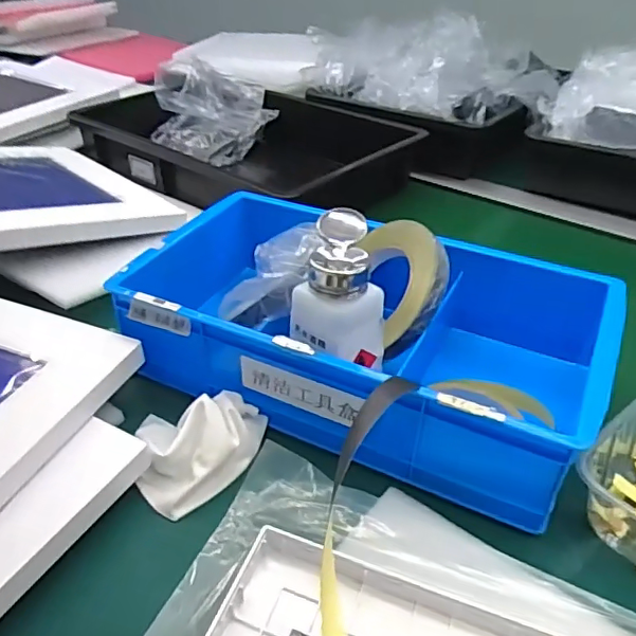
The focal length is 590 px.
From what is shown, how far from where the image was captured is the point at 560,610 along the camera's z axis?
0.321 meters

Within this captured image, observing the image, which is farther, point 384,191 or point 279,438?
point 384,191

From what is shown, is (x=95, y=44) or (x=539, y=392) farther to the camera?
(x=95, y=44)

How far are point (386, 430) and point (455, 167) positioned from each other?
21.48 inches

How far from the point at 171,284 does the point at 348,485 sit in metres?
0.246

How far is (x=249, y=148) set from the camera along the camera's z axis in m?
0.916

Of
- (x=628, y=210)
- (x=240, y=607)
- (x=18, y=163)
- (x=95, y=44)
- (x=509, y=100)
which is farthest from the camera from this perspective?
(x=95, y=44)

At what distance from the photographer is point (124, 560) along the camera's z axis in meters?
0.382

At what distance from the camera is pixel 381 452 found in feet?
1.278

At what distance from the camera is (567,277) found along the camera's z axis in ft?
1.602

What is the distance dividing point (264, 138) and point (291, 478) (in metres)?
0.681

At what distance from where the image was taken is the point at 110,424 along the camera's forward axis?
41.8 centimetres

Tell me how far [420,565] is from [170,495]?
165mm

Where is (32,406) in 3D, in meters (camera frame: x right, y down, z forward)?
(-0.293, 0.091, 0.588)

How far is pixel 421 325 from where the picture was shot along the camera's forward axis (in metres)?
0.446

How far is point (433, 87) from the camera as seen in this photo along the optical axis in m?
0.793

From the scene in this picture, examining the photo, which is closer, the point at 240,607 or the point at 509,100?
the point at 240,607

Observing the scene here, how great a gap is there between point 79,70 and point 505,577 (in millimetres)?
1086

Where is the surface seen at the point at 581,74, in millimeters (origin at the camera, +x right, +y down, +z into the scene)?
(352, -325, 837)

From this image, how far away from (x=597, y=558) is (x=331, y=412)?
0.606 feet

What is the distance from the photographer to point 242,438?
0.404 m

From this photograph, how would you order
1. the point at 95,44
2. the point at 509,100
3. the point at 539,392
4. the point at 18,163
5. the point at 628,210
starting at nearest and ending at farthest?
the point at 539,392 < the point at 18,163 < the point at 628,210 < the point at 509,100 < the point at 95,44

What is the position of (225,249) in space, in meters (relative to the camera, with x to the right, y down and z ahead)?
(-0.090, -0.066, 0.574)
